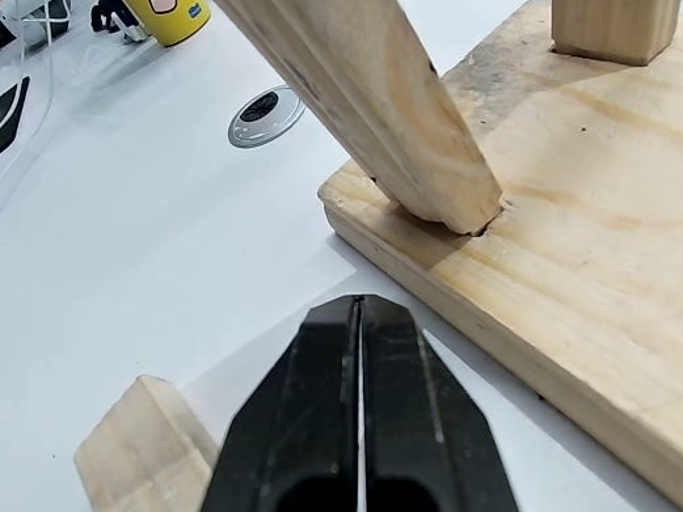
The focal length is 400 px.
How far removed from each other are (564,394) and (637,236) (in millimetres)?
45

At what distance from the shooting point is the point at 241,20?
8.7 centimetres

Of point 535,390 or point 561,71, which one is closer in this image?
point 535,390

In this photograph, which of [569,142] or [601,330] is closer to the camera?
[601,330]

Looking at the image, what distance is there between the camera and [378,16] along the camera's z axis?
0.081 meters

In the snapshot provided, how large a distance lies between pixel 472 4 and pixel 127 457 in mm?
288

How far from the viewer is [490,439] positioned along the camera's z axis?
0.057 m

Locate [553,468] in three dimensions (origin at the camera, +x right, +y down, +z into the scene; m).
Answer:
(0.054, 0.054, 0.097)

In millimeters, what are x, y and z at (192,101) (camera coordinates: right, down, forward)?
(-122, -126, 339)

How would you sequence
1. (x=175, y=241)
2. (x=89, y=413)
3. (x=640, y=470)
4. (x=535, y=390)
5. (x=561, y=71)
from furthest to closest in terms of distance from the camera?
(x=175, y=241), (x=89, y=413), (x=561, y=71), (x=535, y=390), (x=640, y=470)

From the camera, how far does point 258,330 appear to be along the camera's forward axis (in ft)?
0.533

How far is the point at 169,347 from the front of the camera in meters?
0.178

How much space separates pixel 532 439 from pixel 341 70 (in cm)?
10.2

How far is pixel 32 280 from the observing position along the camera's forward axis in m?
0.268

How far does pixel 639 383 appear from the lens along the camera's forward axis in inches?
3.19

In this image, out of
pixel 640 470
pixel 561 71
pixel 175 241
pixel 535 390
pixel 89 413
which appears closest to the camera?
pixel 640 470

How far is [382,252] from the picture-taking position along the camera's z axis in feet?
0.462

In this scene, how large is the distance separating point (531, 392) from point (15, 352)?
10.45 inches

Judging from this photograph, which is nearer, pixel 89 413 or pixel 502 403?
pixel 502 403

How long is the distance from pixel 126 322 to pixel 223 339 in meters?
0.067

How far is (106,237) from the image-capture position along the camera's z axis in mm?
261

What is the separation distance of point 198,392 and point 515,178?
0.461 ft

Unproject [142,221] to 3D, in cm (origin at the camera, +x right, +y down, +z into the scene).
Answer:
(-12.4, -2.1, 25.6)
